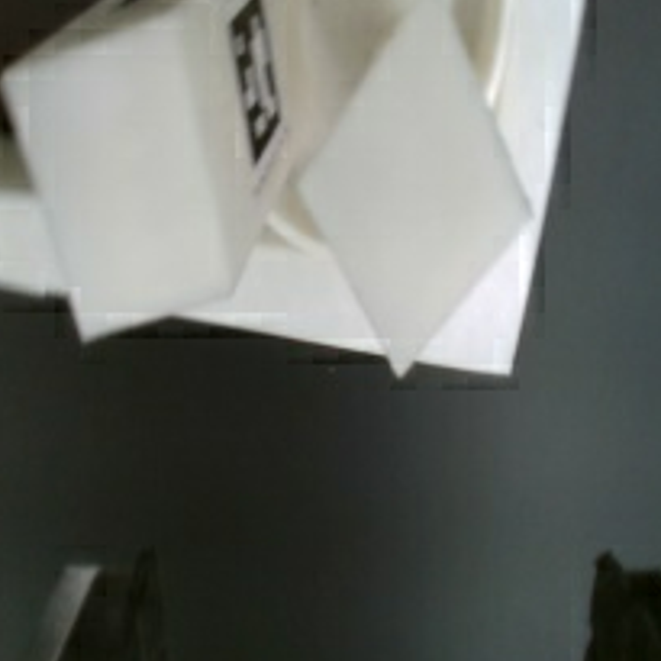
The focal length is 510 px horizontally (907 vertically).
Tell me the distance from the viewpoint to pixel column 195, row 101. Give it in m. approximately 0.103 meters
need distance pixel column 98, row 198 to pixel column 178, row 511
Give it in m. approximately 0.166 meters
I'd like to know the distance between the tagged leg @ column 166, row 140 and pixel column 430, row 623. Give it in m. approximately 0.224 meters
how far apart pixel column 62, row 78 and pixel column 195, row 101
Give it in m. approximately 0.025 meters
